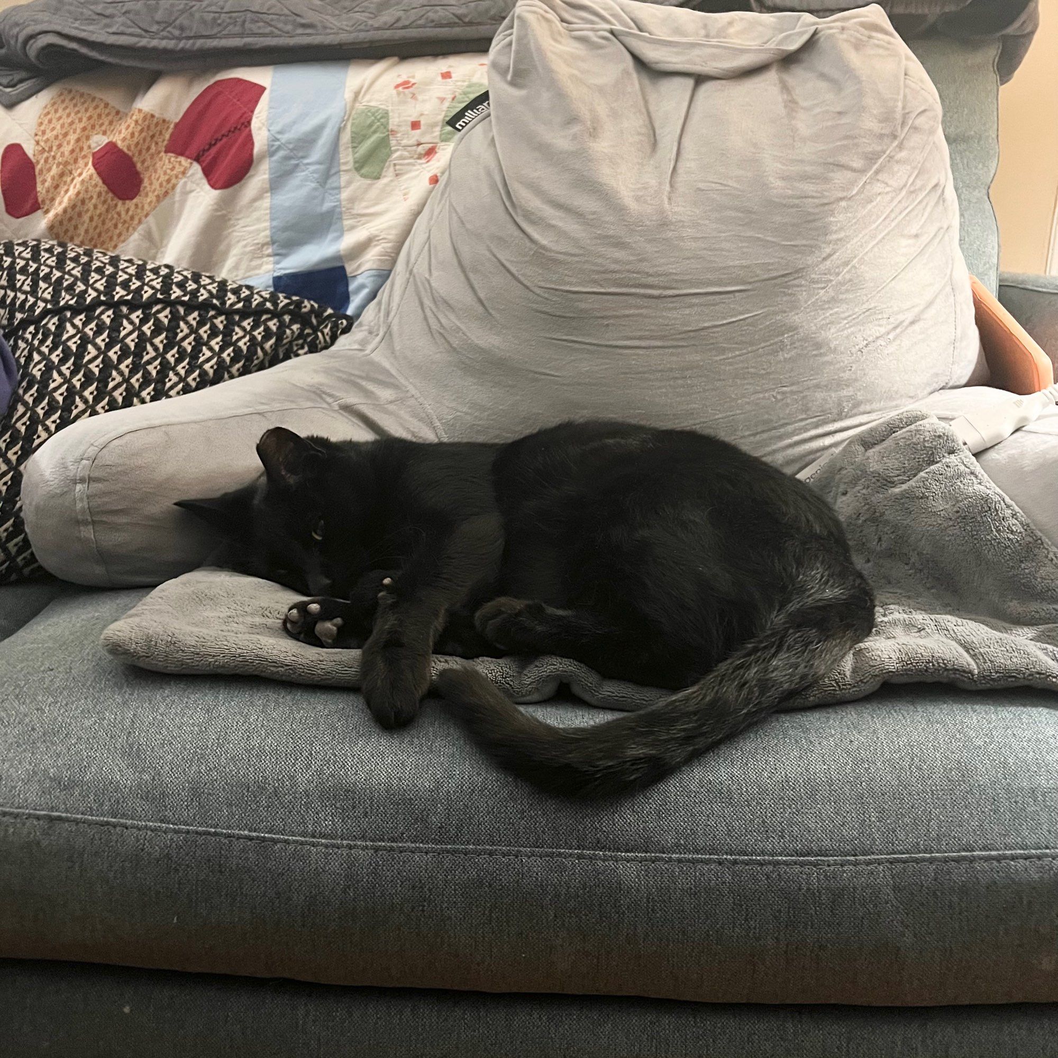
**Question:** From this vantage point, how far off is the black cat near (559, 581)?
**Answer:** 0.835 meters

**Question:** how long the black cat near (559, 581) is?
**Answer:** 0.440 meters

